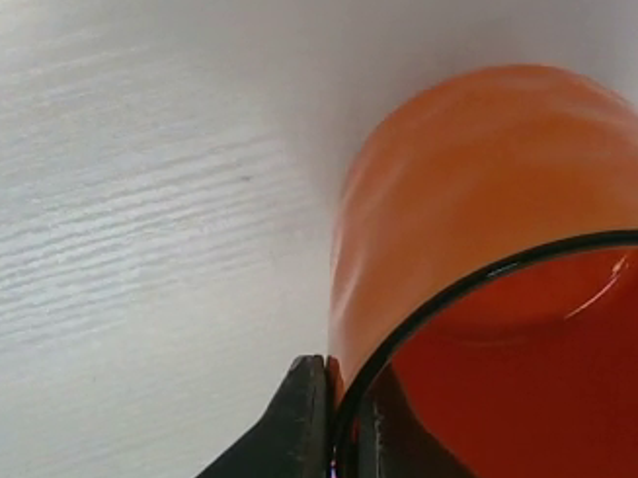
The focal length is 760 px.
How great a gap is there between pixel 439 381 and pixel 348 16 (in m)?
0.090

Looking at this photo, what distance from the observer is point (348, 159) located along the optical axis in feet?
0.663

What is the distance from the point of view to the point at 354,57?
18.9 centimetres

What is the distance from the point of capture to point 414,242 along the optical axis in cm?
12.6

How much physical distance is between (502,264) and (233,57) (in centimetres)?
10.1

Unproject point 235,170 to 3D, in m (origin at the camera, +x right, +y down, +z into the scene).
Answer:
(-0.022, -0.017, 0.199)

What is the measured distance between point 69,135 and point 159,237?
0.035m

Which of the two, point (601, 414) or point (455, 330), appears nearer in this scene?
point (601, 414)

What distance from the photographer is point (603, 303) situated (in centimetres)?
19.7

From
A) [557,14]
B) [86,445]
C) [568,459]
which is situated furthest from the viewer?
[86,445]

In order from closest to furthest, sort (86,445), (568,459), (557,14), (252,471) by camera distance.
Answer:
(252,471) → (568,459) → (557,14) → (86,445)

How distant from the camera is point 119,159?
0.191 metres

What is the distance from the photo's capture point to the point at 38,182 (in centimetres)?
19.1

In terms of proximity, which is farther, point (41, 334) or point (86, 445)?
point (86, 445)

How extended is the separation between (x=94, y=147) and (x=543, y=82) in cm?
11.0

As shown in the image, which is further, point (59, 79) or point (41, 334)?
point (41, 334)

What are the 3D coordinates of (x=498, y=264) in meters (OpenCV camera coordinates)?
(0.025, 0.004, 0.107)

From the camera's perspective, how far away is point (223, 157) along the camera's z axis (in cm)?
19.6

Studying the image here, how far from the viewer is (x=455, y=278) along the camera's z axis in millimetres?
109

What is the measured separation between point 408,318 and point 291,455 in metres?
0.028

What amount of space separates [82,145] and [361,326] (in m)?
0.100

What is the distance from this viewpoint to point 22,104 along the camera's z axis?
0.591 feet

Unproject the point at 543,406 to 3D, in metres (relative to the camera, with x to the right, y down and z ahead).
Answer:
(0.054, 0.040, 0.179)
